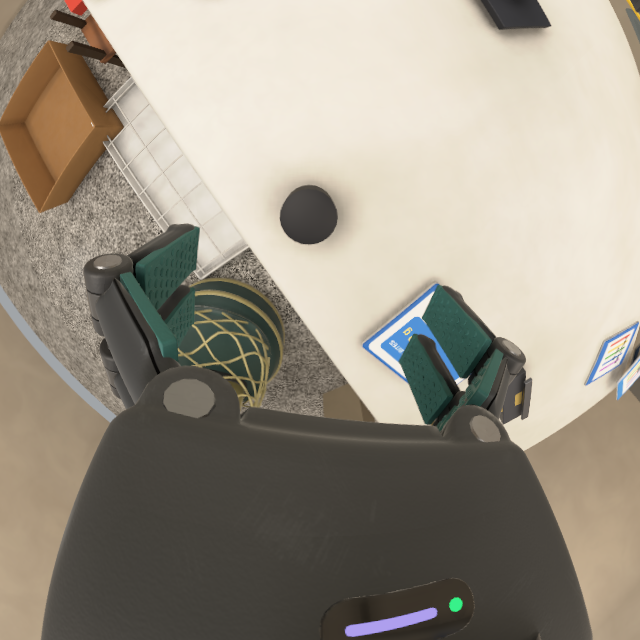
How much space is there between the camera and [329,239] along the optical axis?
0.333 meters

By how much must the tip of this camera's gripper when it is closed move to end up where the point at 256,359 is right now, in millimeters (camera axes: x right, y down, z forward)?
(-254, 168, 961)

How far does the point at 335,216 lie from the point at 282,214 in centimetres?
5.4

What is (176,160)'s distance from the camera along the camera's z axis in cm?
77.5

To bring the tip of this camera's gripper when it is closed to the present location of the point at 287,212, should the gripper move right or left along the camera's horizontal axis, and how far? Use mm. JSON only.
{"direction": "left", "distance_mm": 29}

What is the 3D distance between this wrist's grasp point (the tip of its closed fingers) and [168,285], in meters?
0.065

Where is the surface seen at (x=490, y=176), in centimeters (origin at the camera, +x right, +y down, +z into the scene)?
(22.6, -19.0, 28.2)

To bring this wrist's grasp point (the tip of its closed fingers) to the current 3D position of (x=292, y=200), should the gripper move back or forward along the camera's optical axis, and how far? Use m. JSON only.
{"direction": "forward", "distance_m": 0.129}

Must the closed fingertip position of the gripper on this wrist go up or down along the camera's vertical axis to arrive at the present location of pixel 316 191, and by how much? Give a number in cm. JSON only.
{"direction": "up", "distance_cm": 12.0}

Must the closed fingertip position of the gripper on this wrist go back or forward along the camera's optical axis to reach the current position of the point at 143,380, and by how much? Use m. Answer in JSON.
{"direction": "back", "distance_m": 0.086}

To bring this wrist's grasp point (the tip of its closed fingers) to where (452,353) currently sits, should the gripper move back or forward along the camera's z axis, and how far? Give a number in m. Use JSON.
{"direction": "back", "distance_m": 0.023}

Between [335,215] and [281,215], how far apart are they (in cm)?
5.5

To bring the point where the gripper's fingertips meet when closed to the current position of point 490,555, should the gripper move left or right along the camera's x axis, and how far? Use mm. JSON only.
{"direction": "right", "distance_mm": 27}

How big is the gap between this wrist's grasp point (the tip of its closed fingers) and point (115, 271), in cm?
8.7

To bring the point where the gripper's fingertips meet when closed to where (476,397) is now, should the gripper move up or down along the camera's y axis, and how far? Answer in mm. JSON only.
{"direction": "down", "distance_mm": 28}

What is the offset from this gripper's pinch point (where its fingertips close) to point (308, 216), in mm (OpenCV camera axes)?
(-8, -97, 137)

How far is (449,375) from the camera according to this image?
0.116 meters

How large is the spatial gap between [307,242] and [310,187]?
0.060m

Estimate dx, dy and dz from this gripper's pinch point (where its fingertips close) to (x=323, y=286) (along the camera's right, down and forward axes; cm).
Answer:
(0.8, -3.7, 24.0)

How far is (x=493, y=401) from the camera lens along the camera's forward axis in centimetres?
6.1
